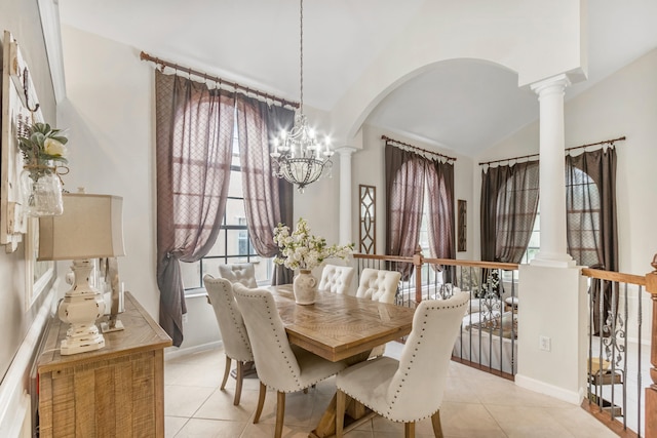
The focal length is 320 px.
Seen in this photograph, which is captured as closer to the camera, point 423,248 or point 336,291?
point 336,291

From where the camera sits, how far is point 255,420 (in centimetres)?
225

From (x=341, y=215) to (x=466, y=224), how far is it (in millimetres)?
3547

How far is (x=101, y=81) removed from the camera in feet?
9.93

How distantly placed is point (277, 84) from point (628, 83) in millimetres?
5248

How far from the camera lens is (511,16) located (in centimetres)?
294

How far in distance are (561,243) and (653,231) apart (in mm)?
3207

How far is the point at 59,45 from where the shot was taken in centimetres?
204

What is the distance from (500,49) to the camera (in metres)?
3.03

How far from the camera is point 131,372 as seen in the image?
137 cm

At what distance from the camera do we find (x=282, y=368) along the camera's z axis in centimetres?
196

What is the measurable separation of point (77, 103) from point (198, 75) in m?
1.19

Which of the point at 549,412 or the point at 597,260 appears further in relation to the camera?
the point at 597,260

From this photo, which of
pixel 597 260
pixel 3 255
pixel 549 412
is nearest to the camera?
pixel 3 255

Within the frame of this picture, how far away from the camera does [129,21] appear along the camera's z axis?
3010mm

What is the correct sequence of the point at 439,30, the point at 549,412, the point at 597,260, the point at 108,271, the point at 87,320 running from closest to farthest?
1. the point at 87,320
2. the point at 108,271
3. the point at 549,412
4. the point at 439,30
5. the point at 597,260

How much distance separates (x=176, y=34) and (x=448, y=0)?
2.87 m

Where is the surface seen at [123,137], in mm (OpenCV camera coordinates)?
(-2002, -793, 3133)

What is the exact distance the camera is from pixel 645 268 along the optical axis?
4.61 metres

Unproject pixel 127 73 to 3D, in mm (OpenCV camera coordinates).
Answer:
(-1984, -1441, 3168)

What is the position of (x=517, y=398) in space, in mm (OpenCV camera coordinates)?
(1568, 1487, 2652)

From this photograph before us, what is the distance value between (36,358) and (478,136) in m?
7.05

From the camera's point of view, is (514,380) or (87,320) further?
(514,380)
